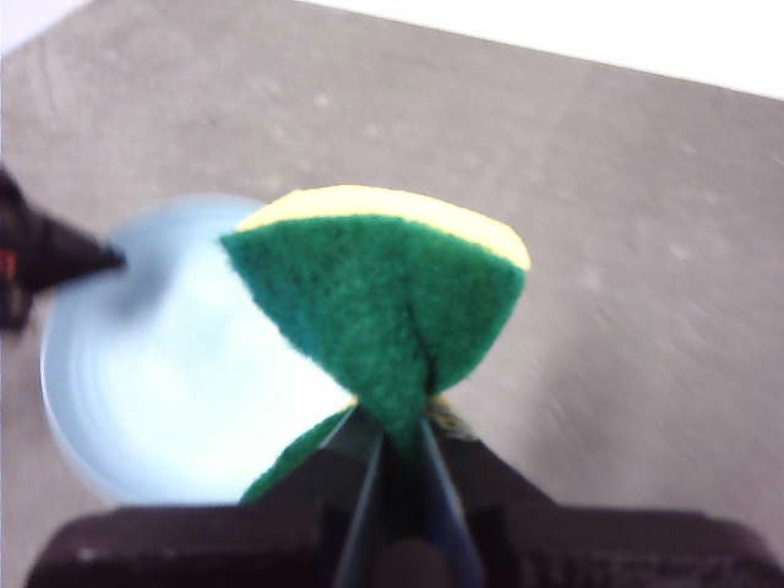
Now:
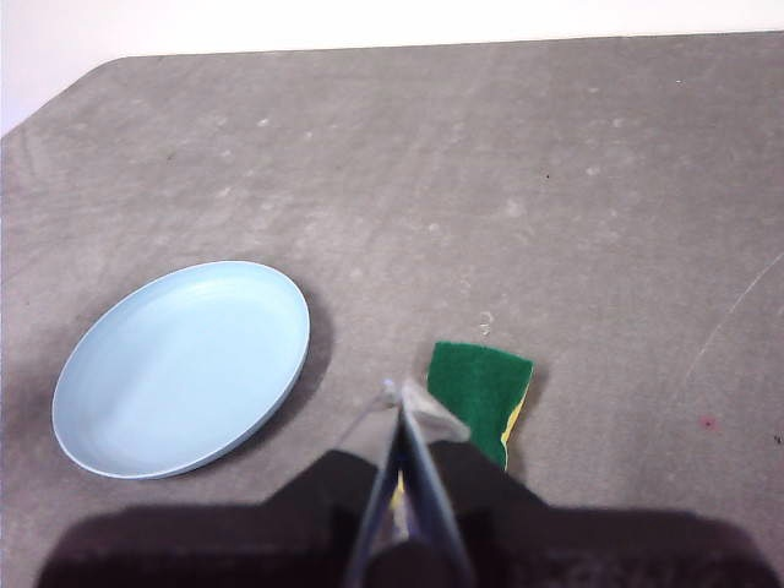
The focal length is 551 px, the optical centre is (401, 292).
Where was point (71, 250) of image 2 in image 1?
[96, 217]
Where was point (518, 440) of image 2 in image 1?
hidden
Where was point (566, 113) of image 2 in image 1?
[655, 168]
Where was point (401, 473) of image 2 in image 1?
on the gripper
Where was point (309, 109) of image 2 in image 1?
[372, 94]
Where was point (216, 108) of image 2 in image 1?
[266, 66]
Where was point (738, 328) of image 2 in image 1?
out of view
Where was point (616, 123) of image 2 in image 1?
[707, 194]
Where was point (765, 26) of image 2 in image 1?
out of view
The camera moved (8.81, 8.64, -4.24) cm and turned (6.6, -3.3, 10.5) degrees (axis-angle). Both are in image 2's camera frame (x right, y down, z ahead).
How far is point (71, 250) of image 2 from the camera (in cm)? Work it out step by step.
Same point in image 1: (96, 217)
Lens distortion: small
Without the rotation = (96, 217) rotated by (-6.6, 3.3, -10.5) degrees = (134, 334)
Shift in y = 334 − 250 = 84 px
Pixels from centre = 334 − 292 = 42 px
Depth = (focal length × move down − pixels from centre × move ahead) ÷ shift = (551 × 8.64 − 42 × (-4.24)) ÷ 84 = (4760.64 − (-178.08)) ÷ 84 = 4938.72 ÷ 84 = 58.8 cm
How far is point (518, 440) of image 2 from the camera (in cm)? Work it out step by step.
Same point in image 1: hidden, so can't triangulate
Depth by eye ≈ 35.9 cm
